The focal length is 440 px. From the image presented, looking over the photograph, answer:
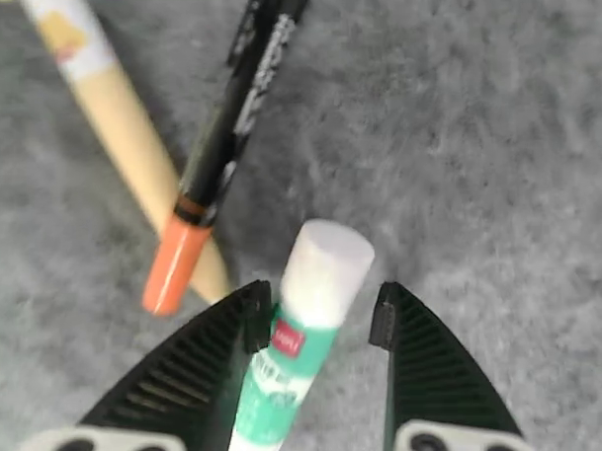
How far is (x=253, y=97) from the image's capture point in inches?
4.22

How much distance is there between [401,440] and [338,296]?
4.5cm

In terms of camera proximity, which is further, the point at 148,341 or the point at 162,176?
the point at 148,341

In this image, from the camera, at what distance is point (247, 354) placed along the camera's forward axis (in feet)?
0.382

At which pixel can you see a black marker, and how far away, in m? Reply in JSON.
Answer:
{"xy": [242, 107], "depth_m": 0.107}

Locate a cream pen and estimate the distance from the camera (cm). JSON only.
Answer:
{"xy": [123, 125], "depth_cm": 10.9}

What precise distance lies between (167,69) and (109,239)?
1.96 inches

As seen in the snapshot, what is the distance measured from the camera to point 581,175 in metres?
0.114

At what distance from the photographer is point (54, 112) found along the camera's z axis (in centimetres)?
11.3

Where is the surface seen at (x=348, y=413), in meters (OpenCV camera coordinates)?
(0.016, 0.064, 0.152)

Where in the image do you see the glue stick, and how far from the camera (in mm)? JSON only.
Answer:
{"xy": [309, 284], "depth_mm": 115}

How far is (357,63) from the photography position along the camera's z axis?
10.7 centimetres

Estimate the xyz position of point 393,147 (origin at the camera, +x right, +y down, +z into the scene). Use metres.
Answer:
(0.024, -0.020, 0.115)

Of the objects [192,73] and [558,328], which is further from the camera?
[558,328]

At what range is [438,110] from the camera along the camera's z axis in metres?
0.110

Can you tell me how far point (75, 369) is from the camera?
144mm

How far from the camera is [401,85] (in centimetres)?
10.8

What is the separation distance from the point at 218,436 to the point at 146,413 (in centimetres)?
1.6

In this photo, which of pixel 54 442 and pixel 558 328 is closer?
pixel 54 442
